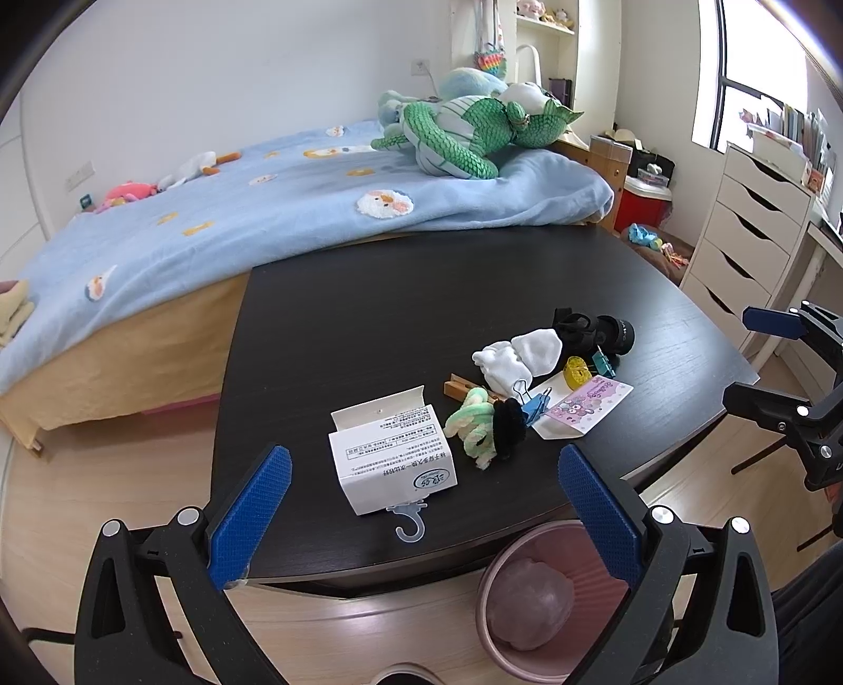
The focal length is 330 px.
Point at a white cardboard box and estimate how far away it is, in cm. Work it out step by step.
Pixel: (392, 456)
Edge pixels: (335, 469), (444, 436)
Size in pixels = sqrt((444 - 335)^2 + (469 - 436)^2) = 114 px
True size: about 6.5 cm
Distance from the camera = focal length * true size / size in pixels = 330 * 6.5 / 114 = 18.8 cm
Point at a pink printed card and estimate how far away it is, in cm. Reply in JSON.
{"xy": [585, 403], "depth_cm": 20.2}
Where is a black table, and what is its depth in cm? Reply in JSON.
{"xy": [368, 294], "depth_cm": 34.4}
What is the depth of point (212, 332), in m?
0.451
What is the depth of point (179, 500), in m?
0.515
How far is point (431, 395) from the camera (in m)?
0.249
